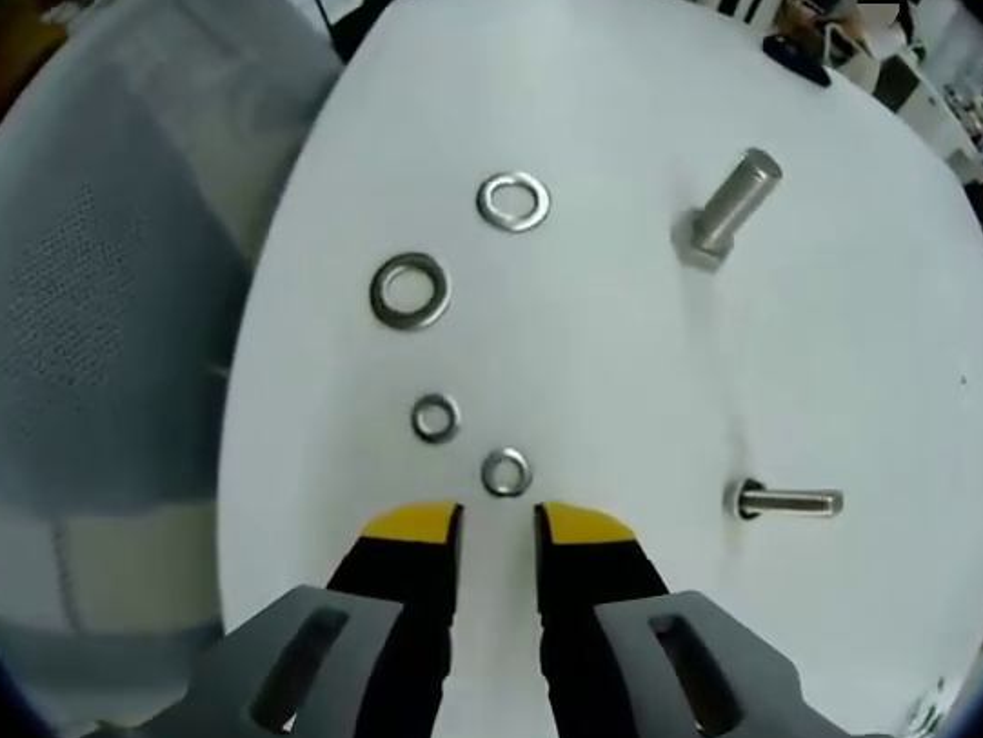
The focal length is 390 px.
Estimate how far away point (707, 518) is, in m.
0.13
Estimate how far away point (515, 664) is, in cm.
11.1
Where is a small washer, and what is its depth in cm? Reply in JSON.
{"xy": [511, 222], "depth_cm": 17.1}
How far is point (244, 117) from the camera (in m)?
0.18
